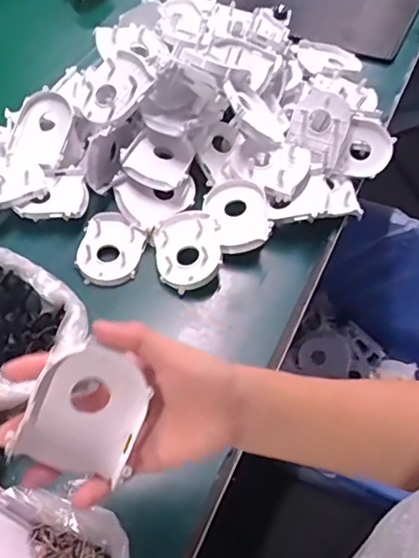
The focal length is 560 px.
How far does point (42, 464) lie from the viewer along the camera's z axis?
12.49 inches

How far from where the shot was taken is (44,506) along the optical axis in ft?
1.216

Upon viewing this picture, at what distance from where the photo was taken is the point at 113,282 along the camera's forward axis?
21.41 inches

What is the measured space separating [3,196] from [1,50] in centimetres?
49.9

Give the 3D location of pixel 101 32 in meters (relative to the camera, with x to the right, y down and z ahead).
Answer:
(-0.120, -0.272, 0.609)

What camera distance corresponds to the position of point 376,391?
1.324 feet

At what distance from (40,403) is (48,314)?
21.1cm

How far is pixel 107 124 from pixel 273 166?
0.180m

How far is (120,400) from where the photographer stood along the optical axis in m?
0.322

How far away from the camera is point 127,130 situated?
0.631 meters

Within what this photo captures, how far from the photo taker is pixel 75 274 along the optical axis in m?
0.562

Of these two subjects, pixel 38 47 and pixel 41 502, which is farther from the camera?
pixel 38 47

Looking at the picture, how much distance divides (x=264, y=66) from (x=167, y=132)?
0.150m

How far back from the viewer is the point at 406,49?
31.84 inches

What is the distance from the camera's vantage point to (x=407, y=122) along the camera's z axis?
1.160 m

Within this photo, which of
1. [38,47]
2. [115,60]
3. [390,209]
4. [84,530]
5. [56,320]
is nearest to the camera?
[84,530]

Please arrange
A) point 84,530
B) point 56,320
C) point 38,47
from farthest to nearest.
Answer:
point 38,47, point 56,320, point 84,530

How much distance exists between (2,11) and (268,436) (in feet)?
2.727

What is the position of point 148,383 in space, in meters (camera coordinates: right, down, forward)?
(-0.037, 0.062, 0.323)

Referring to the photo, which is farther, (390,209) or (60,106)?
(390,209)

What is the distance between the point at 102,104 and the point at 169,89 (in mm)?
72

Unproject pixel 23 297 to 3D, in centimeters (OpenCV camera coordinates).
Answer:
(-18.0, 1.8, 51.9)

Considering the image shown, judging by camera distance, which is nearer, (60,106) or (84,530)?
(84,530)
